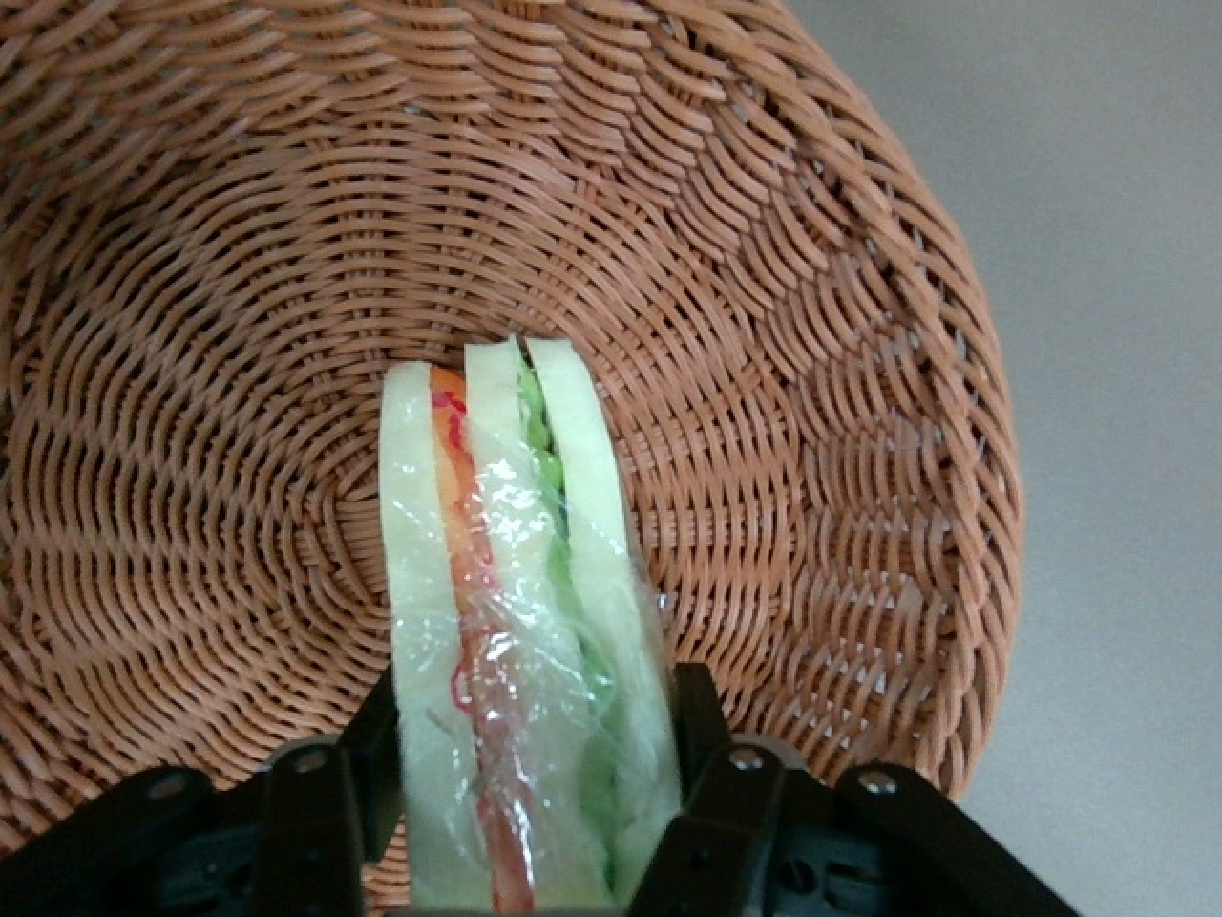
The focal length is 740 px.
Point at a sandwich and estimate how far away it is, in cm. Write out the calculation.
Position in the image: (516, 574)
Edges: (391, 638), (658, 616)
Span in the image = √((658 − 391)² + (638 − 616)²) = 268 px
Real span ≈ 5.1 cm
Distance from the camera = focal length × real span / span in the image = 740 × 5.1 / 268 = 14.1 cm
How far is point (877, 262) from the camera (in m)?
0.16
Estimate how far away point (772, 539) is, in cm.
20.6
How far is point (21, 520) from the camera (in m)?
0.19
